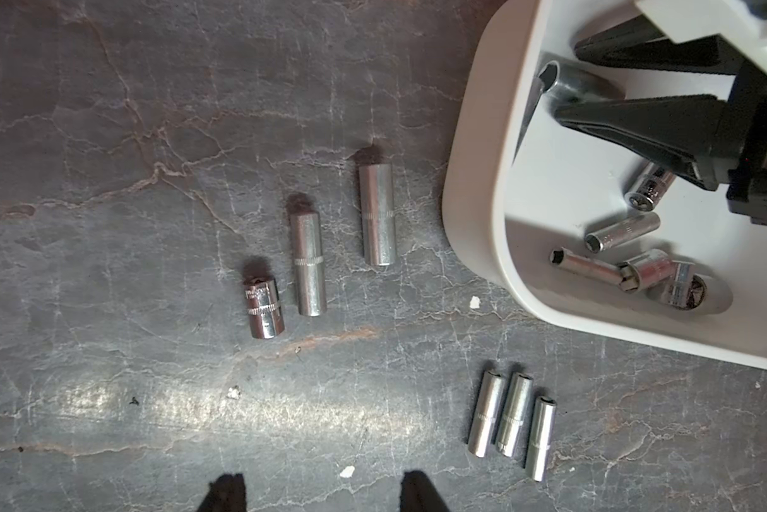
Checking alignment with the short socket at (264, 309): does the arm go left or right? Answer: left
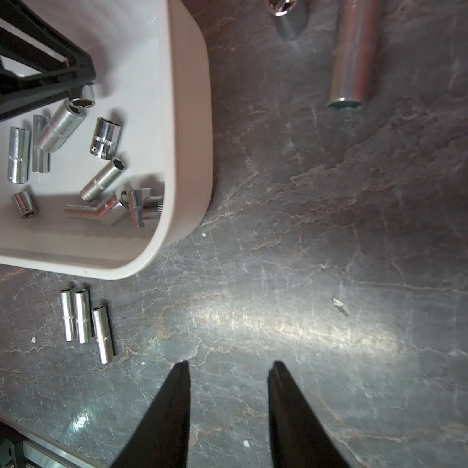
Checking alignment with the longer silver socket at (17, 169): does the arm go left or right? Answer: left
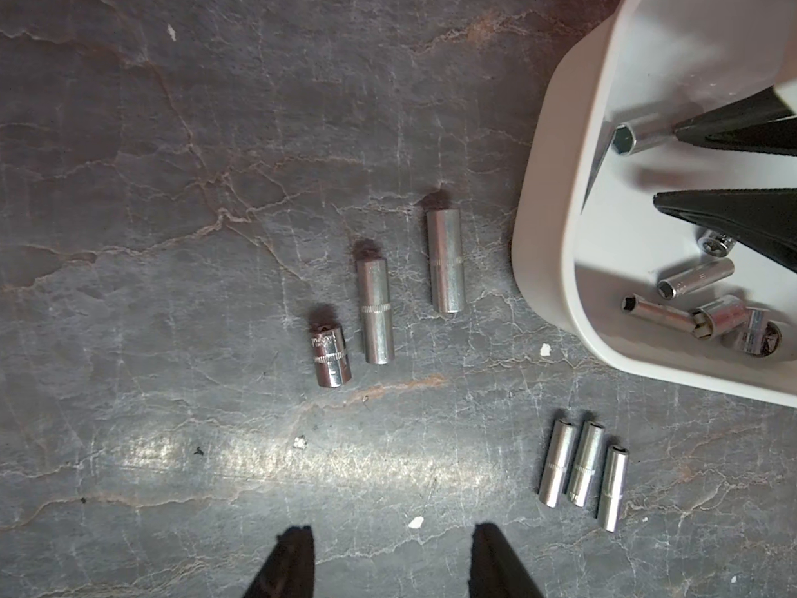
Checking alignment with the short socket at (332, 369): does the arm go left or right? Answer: left
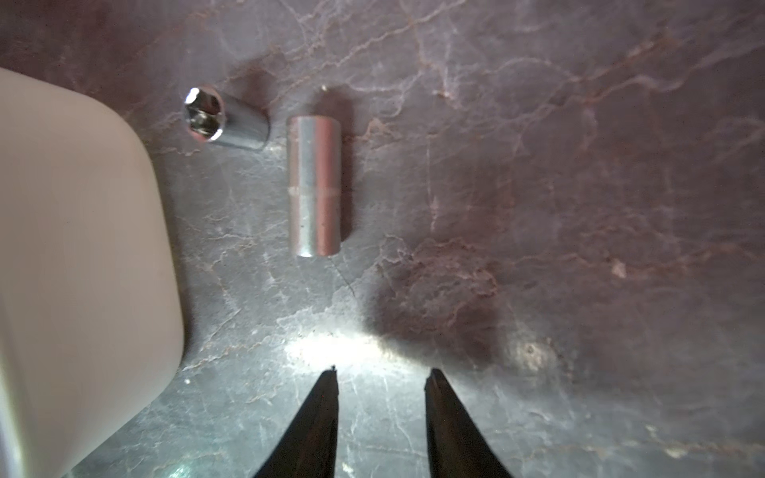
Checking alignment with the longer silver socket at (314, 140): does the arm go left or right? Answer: left
